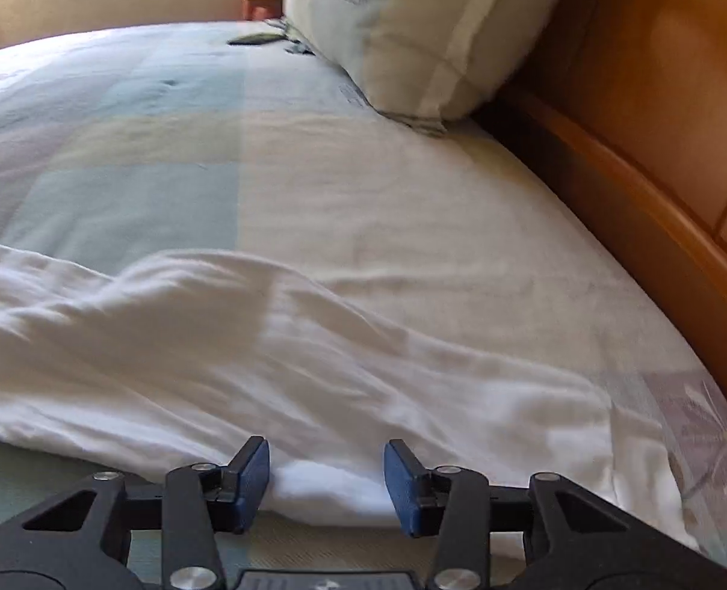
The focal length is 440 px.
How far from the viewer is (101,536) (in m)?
0.055

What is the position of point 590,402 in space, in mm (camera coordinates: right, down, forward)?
(113, 50, 196)

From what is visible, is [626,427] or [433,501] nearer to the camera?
[433,501]

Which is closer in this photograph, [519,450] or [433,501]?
[433,501]

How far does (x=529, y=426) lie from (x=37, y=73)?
3.027ft

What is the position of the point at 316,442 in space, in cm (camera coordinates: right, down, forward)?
(-1.7, 5.5, 16.2)

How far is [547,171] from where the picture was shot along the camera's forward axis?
0.464 m

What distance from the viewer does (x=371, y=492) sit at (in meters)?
0.141

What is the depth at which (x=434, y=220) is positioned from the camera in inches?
12.59

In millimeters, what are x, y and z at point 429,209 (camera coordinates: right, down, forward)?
(50, -64, 331)

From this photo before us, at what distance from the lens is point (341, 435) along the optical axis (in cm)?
16.3

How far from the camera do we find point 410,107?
1.558 feet

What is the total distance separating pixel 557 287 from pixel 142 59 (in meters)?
0.757

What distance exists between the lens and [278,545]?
131mm

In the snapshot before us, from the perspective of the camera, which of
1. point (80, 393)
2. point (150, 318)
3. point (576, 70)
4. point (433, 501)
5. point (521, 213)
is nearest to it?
point (433, 501)

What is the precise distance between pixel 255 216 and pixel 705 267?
0.334 metres

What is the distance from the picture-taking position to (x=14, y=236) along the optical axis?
234mm

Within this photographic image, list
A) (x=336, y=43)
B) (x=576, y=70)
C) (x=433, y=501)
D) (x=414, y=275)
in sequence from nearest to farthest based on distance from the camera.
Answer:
1. (x=433, y=501)
2. (x=414, y=275)
3. (x=576, y=70)
4. (x=336, y=43)

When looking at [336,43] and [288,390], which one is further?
[336,43]

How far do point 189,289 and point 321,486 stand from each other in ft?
0.339

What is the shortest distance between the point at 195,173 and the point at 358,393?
237mm

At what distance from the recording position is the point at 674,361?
256 millimetres
